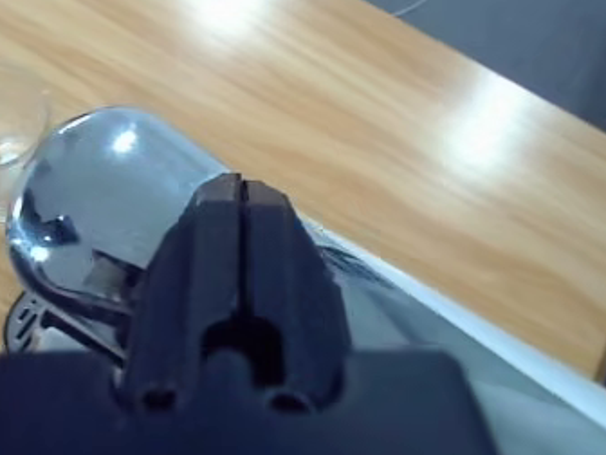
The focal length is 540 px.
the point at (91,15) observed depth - 0.41 meters
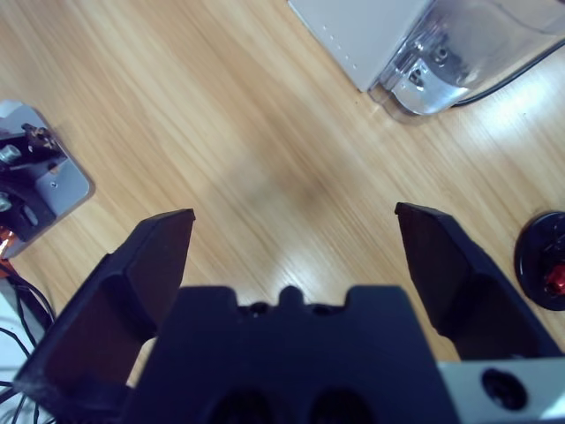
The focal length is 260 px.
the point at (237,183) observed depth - 0.26 meters
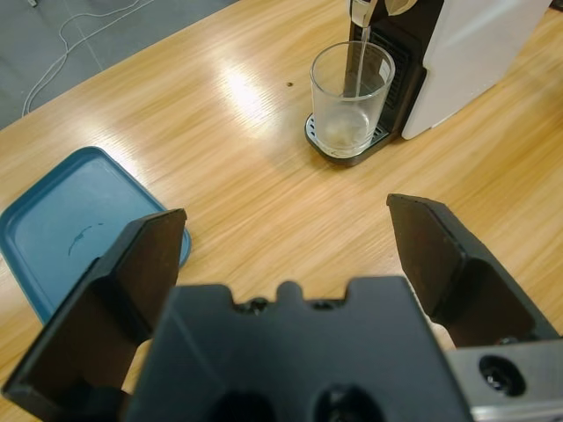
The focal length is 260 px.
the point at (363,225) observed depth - 0.29 meters
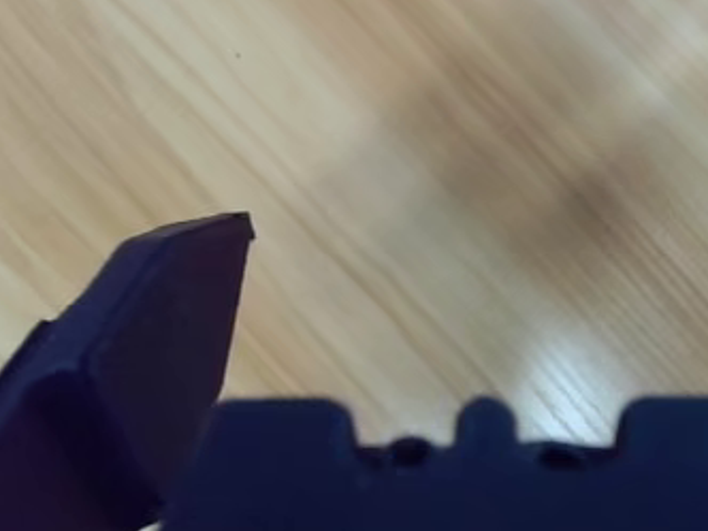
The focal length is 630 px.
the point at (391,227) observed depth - 0.25 meters
